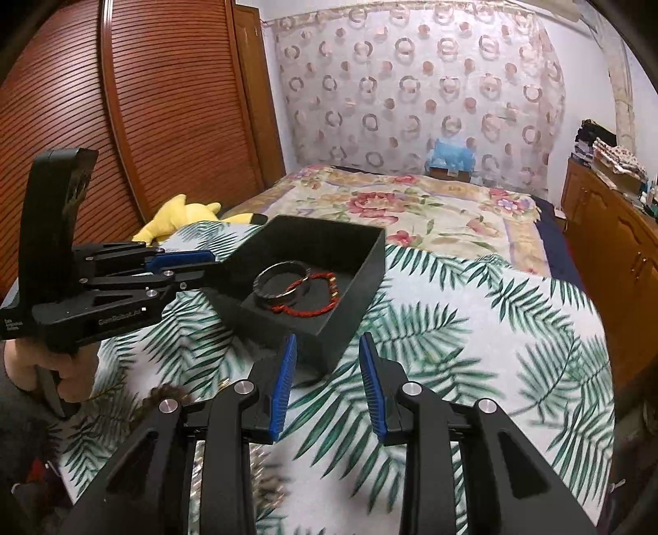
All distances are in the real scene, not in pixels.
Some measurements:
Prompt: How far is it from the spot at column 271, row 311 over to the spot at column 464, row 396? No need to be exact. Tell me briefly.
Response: Just about 7 inches.

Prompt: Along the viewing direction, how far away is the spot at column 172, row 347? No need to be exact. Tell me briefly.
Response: Close to 9 inches.

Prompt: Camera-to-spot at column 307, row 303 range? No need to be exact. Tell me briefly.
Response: Somewhere near 10 inches.

